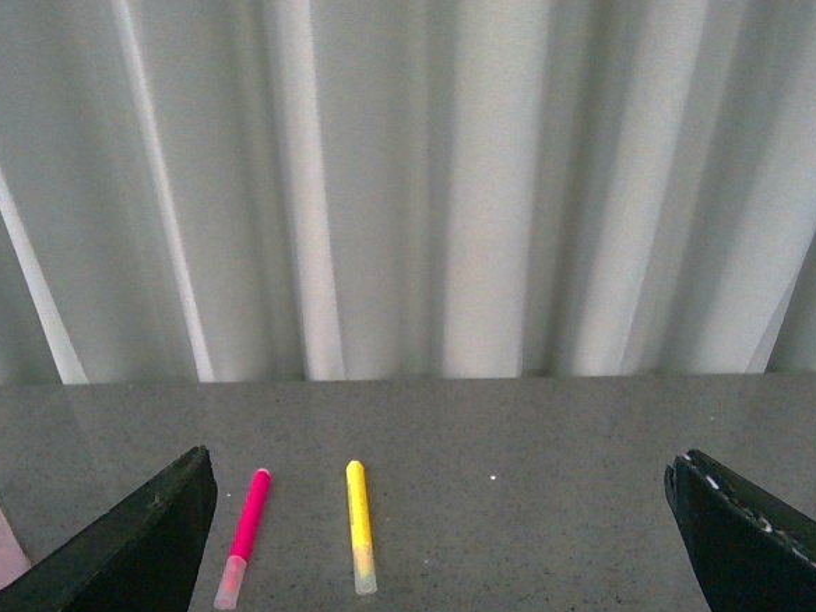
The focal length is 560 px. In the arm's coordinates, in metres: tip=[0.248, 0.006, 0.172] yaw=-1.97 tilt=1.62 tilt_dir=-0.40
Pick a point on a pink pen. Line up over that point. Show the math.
Pink pen: pixel (246, 534)
Where the gripper would land: below the picture
Gap right in the picture: about -0.128 m
Gap up in the picture: about 0.244 m
Picture right, in the arm's axes = (cos(yaw), sin(yaw)) = (cos(-1.97), sin(-1.97)) = (-0.389, -0.921)
Picture up, in the arm's axes = (-sin(yaw), cos(yaw)) = (0.921, -0.389)
Move = gap right * picture right + gap up * picture up = -0.128 * (-0.389, -0.921) + 0.244 * (0.921, -0.389) = (0.275, 0.023) m
Target = tip + move = (0.248, 0.006) + (0.275, 0.023) = (0.523, 0.029) m
Distance to move = sqrt(0.275^2 + 0.023^2) = 0.276 m
Lined up already (within 0.02 m)? 0.276 >= 0.02, so no
